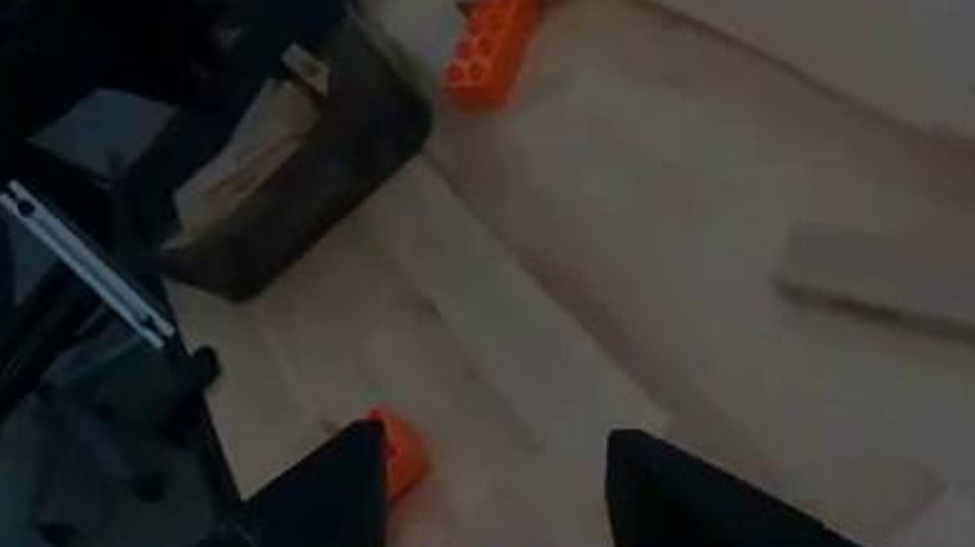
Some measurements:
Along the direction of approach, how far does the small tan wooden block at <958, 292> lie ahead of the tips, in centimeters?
14.3 centimeters.

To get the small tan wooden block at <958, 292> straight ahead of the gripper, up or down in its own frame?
Down.

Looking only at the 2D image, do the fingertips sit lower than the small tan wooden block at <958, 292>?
Yes.

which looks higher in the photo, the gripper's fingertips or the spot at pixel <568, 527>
The gripper's fingertips.

